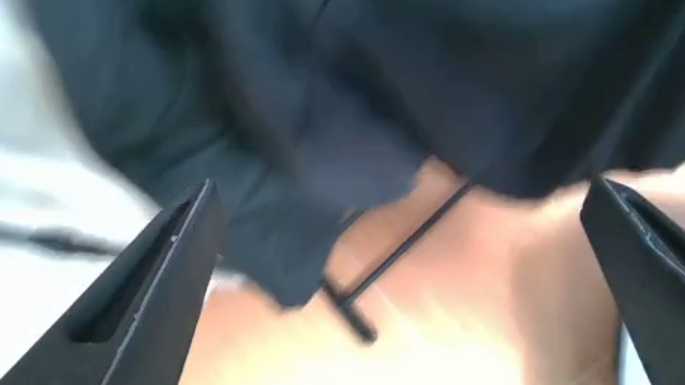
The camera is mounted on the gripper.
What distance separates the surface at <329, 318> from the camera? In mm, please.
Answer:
The depth is 1320 millimeters.
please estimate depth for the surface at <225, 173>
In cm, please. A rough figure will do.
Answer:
I'd say 44 centimeters.
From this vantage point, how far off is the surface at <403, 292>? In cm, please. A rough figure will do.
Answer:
125 centimeters.
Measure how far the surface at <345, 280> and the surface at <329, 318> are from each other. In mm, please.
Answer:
About 111 millimeters apart.
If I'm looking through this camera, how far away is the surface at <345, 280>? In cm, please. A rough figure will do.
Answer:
Somewhere near 133 centimeters.
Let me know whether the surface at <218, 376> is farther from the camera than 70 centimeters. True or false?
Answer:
true
